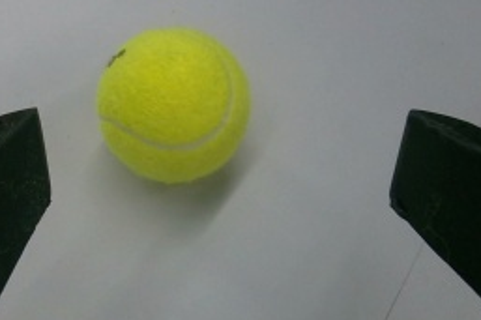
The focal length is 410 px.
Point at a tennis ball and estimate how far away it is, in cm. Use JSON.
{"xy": [173, 92], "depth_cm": 14.6}
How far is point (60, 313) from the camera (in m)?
0.162
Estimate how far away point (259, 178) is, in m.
0.203
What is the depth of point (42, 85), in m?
0.216
